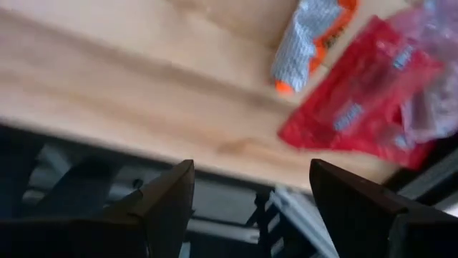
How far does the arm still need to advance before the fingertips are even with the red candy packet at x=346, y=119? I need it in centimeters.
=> 7.3 centimeters
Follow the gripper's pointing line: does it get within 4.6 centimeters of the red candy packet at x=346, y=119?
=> nope
